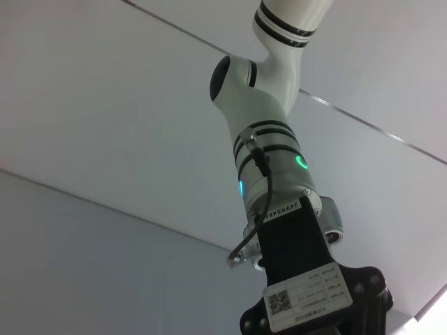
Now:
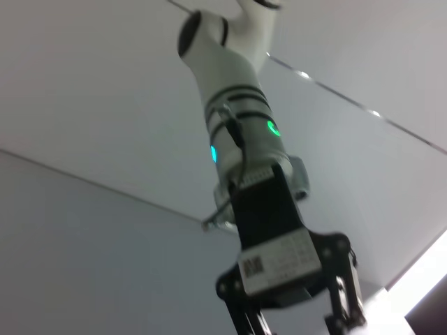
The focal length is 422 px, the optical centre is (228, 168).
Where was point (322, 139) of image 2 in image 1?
[343, 164]
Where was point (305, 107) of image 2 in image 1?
[325, 133]
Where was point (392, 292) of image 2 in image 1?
[423, 322]
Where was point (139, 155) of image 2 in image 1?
[163, 182]
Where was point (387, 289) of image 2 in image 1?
[417, 319]
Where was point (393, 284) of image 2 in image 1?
[423, 313]
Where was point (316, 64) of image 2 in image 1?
[335, 91]
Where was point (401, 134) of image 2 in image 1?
[424, 158]
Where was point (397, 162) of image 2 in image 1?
[421, 187]
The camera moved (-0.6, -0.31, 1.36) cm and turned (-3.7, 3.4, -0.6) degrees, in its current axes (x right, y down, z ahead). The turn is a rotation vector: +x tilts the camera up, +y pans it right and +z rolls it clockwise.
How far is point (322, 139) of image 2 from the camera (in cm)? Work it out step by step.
In image 1: (343, 164)
Lens distortion: small
With the camera's turn undone = (343, 164) rotated by (3.7, -3.4, 0.6) degrees = (317, 138)
Parallax in x = 317 - 322 = -5 px, too small to triangulate
Estimated depth ≈ 80.5 cm
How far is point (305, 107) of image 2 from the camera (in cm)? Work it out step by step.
In image 1: (325, 133)
Lens distortion: small
With the camera's turn undone = (325, 133) rotated by (3.7, -3.4, 0.6) degrees = (300, 107)
Parallax in x = 300 - 305 = -5 px, too small to triangulate
Estimated depth ≈ 76.6 cm
